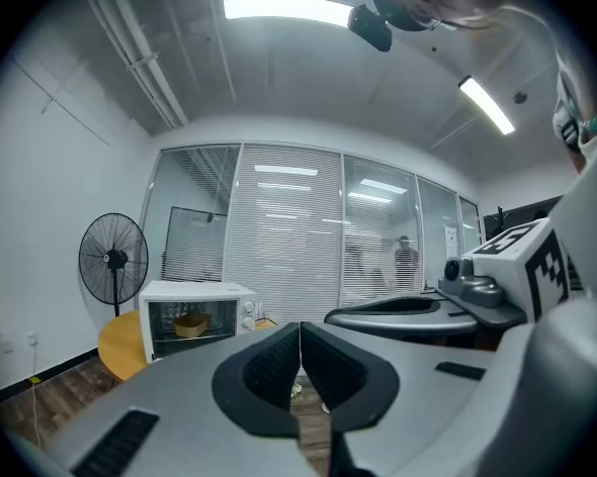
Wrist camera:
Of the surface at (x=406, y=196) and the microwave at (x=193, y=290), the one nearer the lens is the microwave at (x=193, y=290).
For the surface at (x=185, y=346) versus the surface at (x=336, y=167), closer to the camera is the surface at (x=185, y=346).
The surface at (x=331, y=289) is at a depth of 4 ft.
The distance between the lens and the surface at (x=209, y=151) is 5 ft.
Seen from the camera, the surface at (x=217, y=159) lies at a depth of 5 ft.
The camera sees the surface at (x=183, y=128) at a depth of 5 ft.
